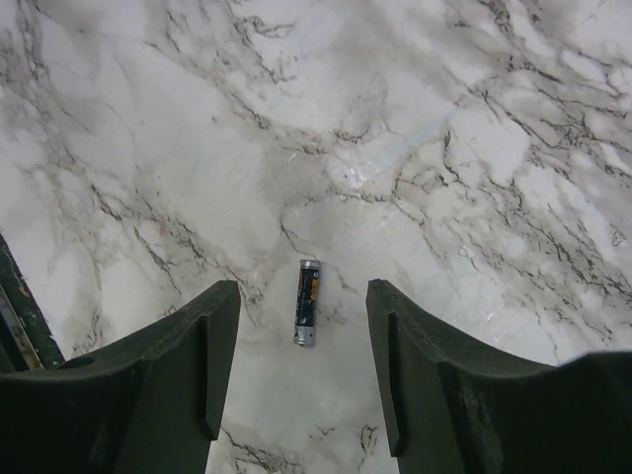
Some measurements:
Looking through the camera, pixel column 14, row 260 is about 23cm away.
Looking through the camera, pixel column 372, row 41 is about 21cm away.
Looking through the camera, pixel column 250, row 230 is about 21cm away.
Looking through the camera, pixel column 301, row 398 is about 19cm away.
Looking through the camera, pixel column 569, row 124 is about 19cm away.
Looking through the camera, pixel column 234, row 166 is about 22cm away.
